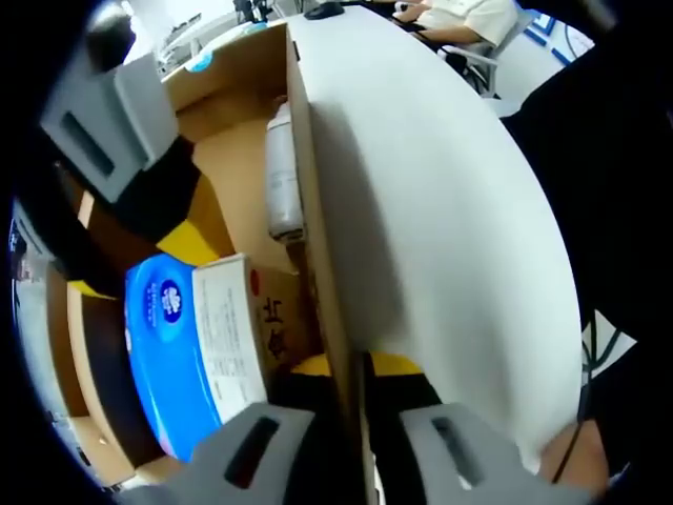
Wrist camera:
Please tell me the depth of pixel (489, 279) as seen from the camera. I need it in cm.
roughly 13.7 cm
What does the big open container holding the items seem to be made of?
It seems to be made of brown cardboard.
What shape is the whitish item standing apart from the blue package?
It is long and roughly cylindrical, like a bottle or a can.
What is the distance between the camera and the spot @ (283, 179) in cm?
roughly 12.0 cm
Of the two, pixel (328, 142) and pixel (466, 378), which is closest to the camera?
pixel (466, 378)
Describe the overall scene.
A wide-angle view shows gripper fingers with black and yellow parts around an open container beside a white table. Inside are a blue package, a printed carton and a whitish item. In the background, a person in a light top is sitting on a chair.
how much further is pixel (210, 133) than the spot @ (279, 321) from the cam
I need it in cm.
roughly 7.6 cm
